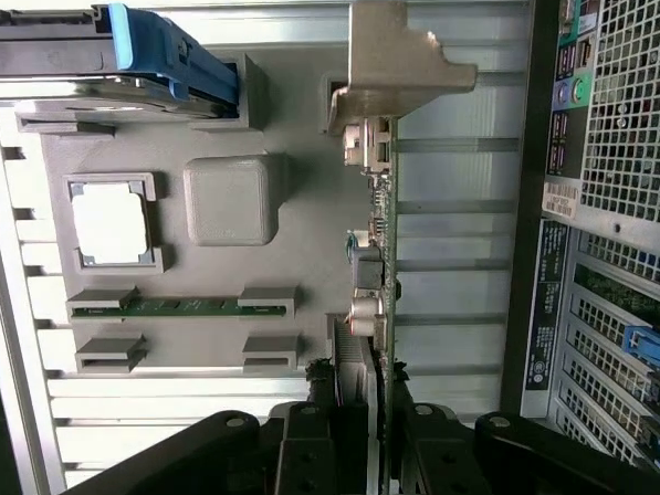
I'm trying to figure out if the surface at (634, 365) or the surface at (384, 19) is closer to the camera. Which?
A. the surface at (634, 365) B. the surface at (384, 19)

B. the surface at (384, 19)

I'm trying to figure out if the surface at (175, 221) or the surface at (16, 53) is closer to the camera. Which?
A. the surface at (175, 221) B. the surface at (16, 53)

B. the surface at (16, 53)

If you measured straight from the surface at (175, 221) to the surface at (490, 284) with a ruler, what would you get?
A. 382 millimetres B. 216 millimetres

B. 216 millimetres

